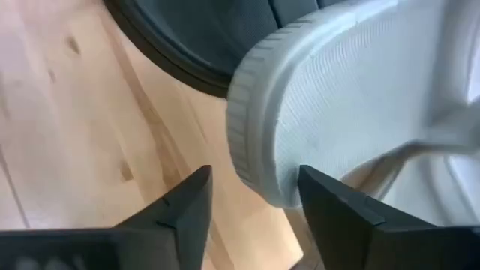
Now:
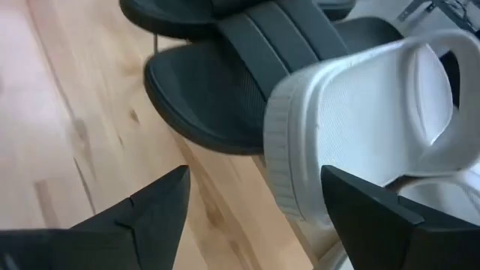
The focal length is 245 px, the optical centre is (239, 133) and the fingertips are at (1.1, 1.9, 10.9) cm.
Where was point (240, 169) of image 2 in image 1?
[207, 130]
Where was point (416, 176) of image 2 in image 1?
[428, 145]
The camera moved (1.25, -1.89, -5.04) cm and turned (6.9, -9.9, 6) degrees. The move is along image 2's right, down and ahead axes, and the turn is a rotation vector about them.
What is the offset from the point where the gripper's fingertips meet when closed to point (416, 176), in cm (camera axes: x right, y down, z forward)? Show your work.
Match in image 1: (428, 145)
Lens distortion: small
Without the rotation = (428, 145) rotated by (-6.9, 9.9, -6) degrees = (511, 153)
Shift in x = 511 - 416 = 95 px
Pixels from centre = 511 - 239 = 272 px
Depth = (focal length · move right - pixels from centre · move ahead) / shift = (245 · 1.25 - 272 · (-5.04)) / 95 = (306.25 - (-1370.88)) / 95 = 1677.13 / 95 = 17.7 cm
Right of the camera ≈ 13.0 cm
Down from the camera ≈ 3.2 cm
From the fingertips = (right, down, depth) - fingertips = (13.0, 3.2, 17.7) - (1.1, 1.9, 10.9) = (11.9, 1.3, 6.8) cm
Between the fingers? no
